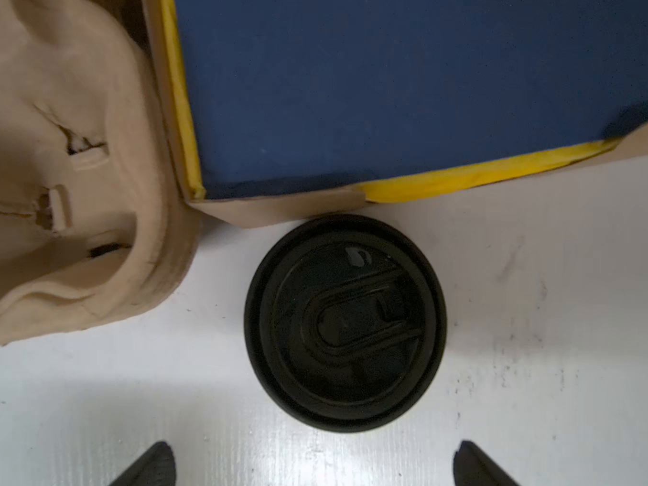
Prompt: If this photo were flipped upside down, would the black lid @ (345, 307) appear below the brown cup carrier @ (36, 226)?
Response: no

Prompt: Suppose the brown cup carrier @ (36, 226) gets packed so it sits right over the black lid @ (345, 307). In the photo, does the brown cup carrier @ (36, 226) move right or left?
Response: right

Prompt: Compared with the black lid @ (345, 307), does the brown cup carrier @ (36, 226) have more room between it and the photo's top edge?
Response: no

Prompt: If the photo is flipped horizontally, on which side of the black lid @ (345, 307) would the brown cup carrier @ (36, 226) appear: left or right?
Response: right

